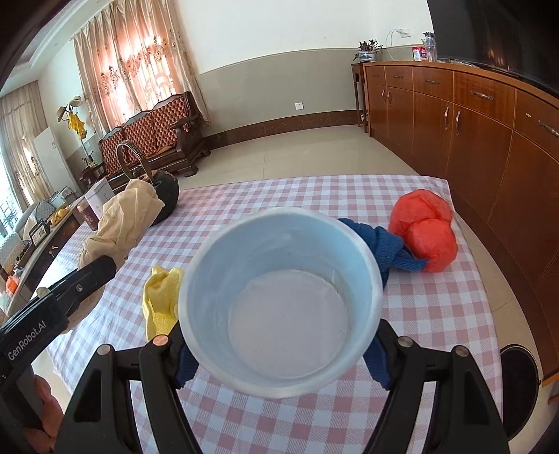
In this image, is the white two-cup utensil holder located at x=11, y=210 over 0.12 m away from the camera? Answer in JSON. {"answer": null}
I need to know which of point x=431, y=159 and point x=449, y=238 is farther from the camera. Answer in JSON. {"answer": "point x=431, y=159"}
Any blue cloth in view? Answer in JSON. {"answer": true}
